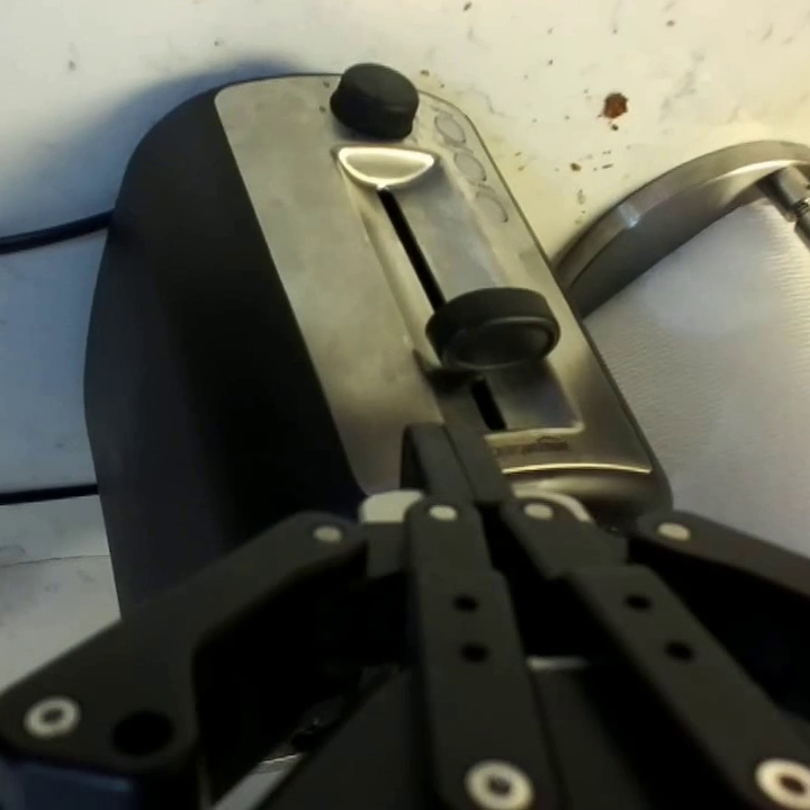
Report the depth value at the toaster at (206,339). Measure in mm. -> about 240 millimetres
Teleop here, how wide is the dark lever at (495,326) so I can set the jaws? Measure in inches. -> about 0.9 inches
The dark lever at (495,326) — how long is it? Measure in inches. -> about 1.3 inches
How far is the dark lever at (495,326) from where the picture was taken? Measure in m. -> about 0.209 metres
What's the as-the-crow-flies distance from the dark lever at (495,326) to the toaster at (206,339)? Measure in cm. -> about 8.3 centimetres
